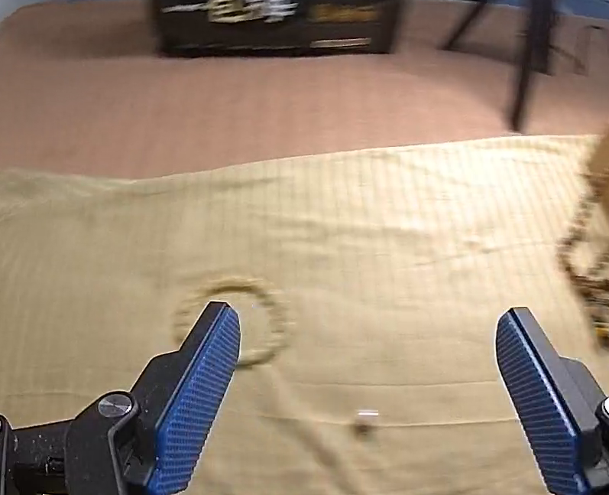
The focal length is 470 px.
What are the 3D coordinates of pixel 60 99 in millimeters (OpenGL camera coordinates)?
(-222, 123, -366)

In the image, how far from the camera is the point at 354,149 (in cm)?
34.0

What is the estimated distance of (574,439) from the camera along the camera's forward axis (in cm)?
6.6

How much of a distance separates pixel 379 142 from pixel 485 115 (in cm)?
10.8

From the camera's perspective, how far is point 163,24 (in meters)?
0.378

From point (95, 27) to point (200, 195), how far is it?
28.5cm

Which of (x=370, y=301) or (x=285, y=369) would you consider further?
(x=370, y=301)

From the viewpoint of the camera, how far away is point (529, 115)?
1.249 ft

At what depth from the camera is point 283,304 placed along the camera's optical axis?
26.6 cm

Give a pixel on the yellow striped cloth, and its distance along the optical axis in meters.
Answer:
(71, 291), 0.262 meters

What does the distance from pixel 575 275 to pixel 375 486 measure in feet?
0.608

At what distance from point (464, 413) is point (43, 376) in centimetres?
23.0

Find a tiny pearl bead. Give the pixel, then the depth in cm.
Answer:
[363, 419], 22.8 cm

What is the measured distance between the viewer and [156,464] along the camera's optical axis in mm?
72

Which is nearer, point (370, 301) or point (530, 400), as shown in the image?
point (530, 400)

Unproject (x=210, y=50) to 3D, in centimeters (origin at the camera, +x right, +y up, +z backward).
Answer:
(-9.1, 17.9, -40.5)

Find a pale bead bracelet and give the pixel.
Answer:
(261, 312)

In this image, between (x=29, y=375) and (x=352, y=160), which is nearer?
(x=29, y=375)

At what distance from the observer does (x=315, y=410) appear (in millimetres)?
231

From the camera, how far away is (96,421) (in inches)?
2.96
